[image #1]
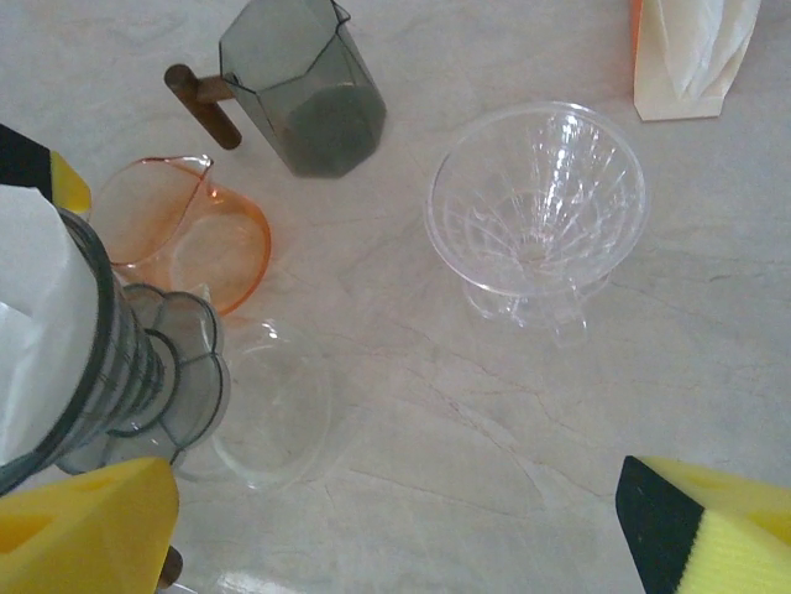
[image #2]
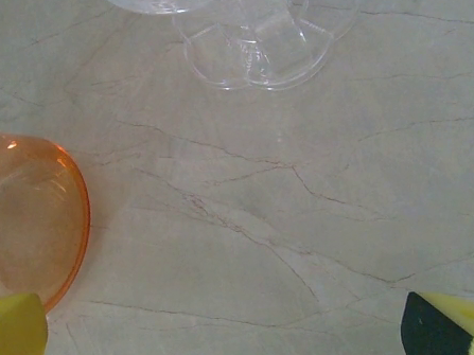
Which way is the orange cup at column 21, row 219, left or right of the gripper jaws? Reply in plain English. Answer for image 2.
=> Looks like left.
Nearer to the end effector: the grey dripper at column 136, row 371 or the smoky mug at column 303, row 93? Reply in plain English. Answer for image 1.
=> The grey dripper, it's closer.
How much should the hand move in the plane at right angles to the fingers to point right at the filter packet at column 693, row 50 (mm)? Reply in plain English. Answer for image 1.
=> Correction is 176 millimeters right and 79 millimeters up.
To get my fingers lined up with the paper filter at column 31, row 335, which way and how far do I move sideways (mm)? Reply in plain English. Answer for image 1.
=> Maybe 102 millimeters left.
